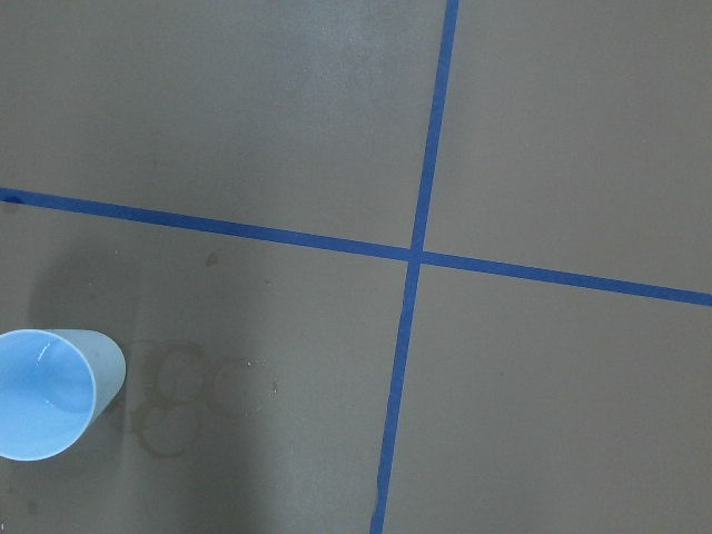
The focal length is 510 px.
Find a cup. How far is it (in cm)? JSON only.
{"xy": [60, 375], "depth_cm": 37.4}
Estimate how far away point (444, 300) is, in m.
0.41
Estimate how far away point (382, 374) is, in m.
0.40
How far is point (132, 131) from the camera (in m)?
0.39
